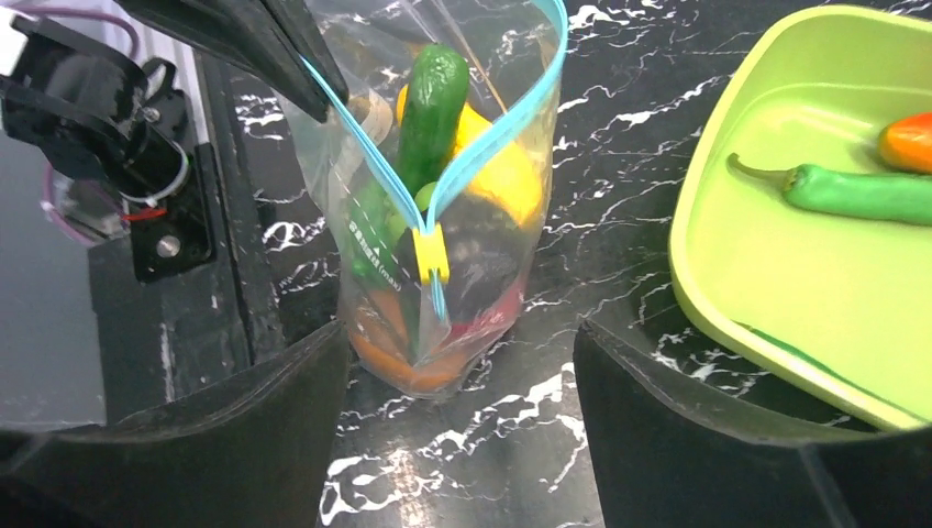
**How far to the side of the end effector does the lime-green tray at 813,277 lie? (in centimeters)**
It's 26.5 centimeters right.

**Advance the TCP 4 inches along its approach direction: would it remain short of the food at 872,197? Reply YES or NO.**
YES

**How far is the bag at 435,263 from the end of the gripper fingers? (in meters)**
The fingertips are 0.025 meters from the bag at 435,263.

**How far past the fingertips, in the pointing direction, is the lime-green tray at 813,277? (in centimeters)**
About 13.8 centimeters along the axis.

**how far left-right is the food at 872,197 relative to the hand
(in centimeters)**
From here, 30.3 centimeters right.

